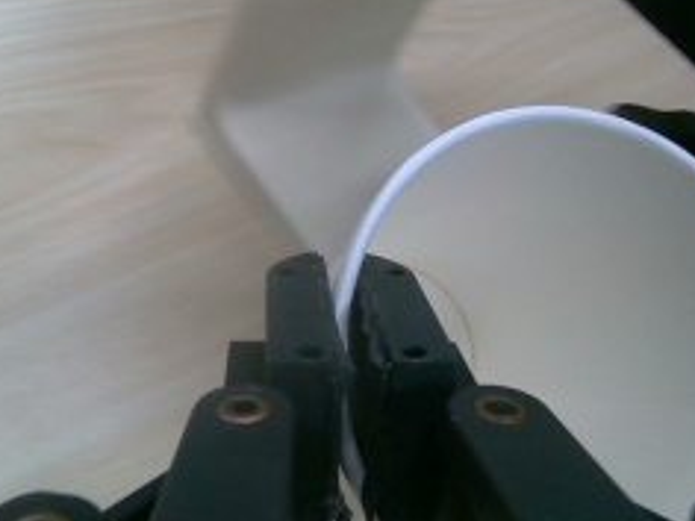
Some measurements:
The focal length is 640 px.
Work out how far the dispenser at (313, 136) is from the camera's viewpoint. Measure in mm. 255 mm
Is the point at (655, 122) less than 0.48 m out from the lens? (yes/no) Yes
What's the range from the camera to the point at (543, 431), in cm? 6.9 cm
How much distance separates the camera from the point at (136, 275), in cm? 20.3 cm
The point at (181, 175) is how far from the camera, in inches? 9.2 in
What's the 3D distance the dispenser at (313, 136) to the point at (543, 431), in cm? 20.1 cm
